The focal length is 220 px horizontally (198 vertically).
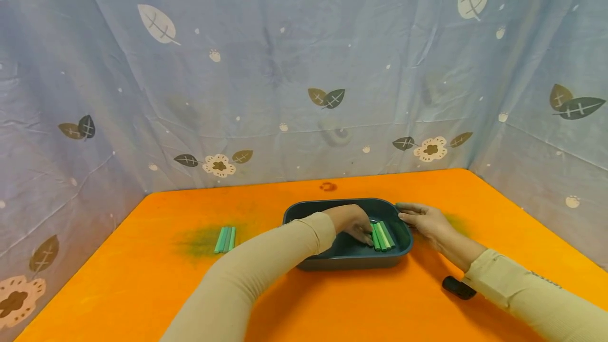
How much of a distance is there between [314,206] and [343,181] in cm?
20.2

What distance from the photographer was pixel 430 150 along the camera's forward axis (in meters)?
0.644

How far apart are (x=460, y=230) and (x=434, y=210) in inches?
5.20

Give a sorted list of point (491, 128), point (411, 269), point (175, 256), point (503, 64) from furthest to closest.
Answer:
point (491, 128) → point (503, 64) → point (175, 256) → point (411, 269)

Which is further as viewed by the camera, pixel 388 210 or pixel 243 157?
pixel 243 157

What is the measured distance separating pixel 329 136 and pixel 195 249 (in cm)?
44.6

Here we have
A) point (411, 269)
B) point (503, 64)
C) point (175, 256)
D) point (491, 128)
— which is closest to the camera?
point (411, 269)

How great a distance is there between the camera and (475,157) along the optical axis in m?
0.655

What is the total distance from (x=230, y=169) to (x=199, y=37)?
0.362m

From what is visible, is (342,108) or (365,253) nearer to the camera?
(365,253)

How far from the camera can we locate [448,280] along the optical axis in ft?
1.204

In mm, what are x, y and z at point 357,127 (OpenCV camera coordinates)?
(147, -132, 594)

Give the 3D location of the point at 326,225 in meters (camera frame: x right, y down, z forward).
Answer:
(0.036, 0.094, 0.346)

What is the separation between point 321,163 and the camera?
659 mm

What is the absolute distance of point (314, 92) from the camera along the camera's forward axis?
0.534m

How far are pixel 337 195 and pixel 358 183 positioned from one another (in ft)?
0.297

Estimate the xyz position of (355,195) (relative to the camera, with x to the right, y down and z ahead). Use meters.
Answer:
(0.143, 0.072, 0.607)

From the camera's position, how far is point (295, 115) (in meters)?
0.564

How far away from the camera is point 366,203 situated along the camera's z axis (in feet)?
1.675

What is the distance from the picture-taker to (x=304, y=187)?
66.2 centimetres

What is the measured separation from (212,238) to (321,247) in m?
0.304

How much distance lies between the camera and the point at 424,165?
2.227 ft

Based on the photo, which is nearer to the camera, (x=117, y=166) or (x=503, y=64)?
(x=503, y=64)
